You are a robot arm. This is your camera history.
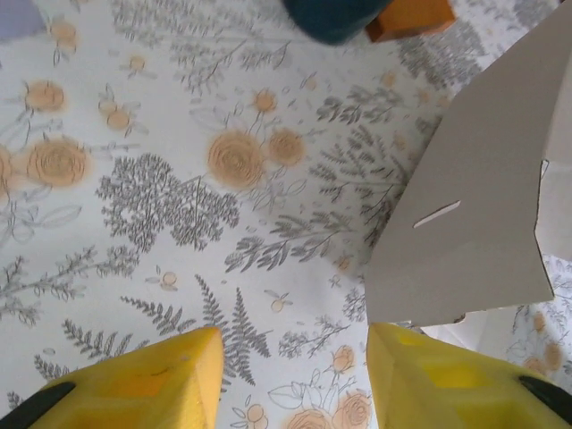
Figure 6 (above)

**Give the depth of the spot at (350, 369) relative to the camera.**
253 mm

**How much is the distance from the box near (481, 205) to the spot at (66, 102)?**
236 mm

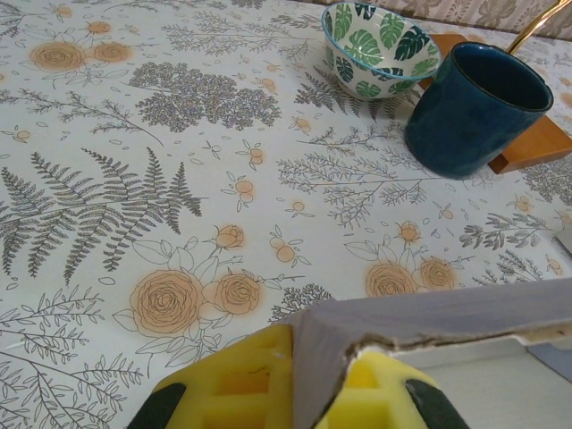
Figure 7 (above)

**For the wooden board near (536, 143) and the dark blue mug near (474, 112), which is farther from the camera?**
The wooden board

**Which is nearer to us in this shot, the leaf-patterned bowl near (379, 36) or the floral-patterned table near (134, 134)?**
The floral-patterned table

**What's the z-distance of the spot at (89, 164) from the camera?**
240 mm

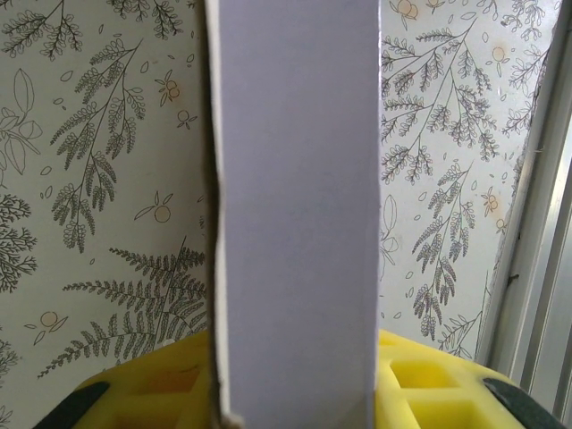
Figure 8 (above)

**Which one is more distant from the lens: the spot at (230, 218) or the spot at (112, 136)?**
The spot at (112, 136)

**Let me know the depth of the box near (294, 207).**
55 mm

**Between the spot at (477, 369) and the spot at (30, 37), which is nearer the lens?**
The spot at (477, 369)

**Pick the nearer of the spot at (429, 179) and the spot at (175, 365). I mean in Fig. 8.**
The spot at (175, 365)

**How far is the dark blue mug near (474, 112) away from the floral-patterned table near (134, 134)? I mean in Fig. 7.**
260 mm

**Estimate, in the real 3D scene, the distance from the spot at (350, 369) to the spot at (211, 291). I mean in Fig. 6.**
118 mm

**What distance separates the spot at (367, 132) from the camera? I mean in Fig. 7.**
331 mm

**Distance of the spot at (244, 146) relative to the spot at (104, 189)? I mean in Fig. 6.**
95 mm

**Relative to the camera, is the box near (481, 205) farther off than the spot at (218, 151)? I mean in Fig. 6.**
No

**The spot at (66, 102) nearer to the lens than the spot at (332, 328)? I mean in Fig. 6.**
Yes

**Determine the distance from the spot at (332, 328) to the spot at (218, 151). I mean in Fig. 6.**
150 mm

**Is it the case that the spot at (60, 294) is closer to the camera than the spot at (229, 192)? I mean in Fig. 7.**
Yes

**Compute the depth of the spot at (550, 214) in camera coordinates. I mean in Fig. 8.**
228 mm

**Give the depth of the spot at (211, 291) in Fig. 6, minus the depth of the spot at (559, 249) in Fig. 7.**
-85 mm

